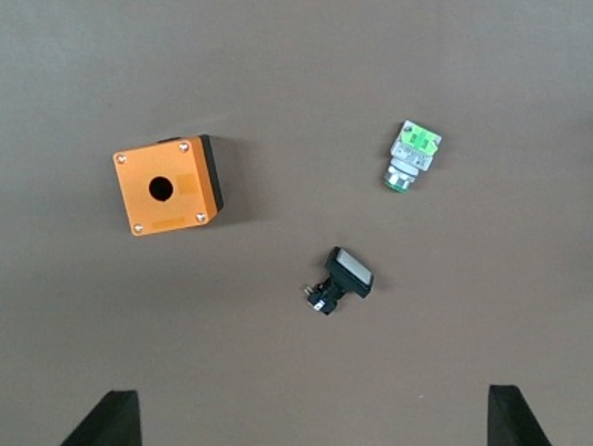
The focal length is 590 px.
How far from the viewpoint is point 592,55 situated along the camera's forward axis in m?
0.526

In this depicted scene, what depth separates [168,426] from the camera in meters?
0.665

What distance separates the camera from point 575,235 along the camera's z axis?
56.8cm

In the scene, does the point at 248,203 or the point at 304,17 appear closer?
the point at 304,17

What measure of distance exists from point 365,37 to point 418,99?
0.257ft

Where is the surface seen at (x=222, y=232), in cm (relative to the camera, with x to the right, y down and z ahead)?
(-7.3, 0.8, 60.6)

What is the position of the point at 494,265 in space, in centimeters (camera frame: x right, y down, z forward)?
(20.1, 4.3, 58.5)

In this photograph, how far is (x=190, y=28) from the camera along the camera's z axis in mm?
561

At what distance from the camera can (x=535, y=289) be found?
0.586 m

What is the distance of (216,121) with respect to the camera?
1.902 feet

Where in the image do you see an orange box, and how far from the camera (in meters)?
(169, 186), 0.542 meters

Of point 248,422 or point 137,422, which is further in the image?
point 248,422

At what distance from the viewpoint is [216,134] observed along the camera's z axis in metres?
0.583

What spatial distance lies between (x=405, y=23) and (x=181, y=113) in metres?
0.232

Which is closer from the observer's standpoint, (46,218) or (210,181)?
(210,181)

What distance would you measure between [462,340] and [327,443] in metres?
0.185

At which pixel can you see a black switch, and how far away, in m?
(341,280), 0.577 m

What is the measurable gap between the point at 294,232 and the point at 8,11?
0.347m

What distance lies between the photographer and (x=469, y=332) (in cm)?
60.4
